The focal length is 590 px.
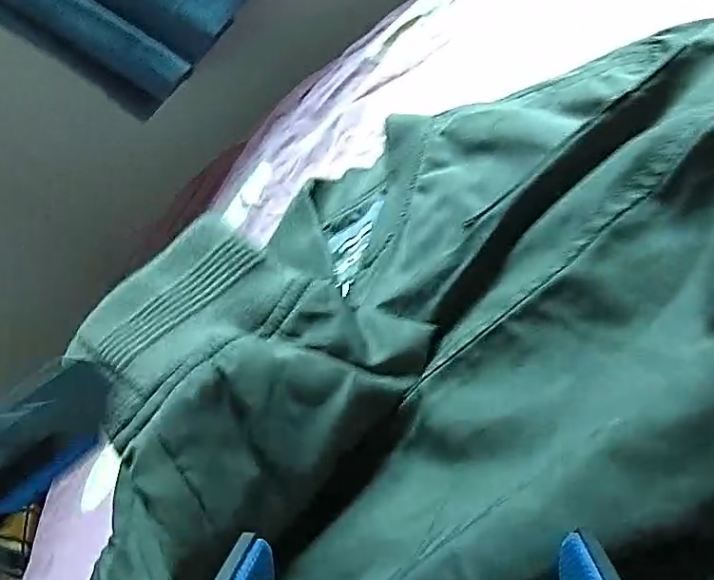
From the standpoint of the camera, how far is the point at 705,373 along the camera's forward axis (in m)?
0.108

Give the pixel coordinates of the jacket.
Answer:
(609, 398)

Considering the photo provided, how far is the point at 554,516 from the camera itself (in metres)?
0.123

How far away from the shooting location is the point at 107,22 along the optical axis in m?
0.659

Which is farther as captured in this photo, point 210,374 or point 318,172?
point 318,172

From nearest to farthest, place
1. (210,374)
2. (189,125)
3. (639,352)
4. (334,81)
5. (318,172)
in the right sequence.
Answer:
(639,352) → (210,374) → (318,172) → (334,81) → (189,125)

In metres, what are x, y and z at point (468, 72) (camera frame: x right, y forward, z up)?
(0.076, 0.403, 0.160)

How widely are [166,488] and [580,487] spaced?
146mm

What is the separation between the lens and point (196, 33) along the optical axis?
27.91 inches

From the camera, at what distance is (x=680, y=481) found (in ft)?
0.349

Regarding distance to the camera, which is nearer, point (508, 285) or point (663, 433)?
point (663, 433)

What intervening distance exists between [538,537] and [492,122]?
0.750 ft

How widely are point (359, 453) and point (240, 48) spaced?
2.590 feet

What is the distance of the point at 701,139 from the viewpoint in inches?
5.83

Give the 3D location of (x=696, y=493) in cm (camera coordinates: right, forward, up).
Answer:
(7.1, 10.4, -4.1)

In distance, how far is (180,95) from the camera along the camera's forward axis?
3.047ft

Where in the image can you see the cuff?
[191,294]

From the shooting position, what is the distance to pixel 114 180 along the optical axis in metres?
1.101

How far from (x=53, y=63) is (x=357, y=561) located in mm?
1056
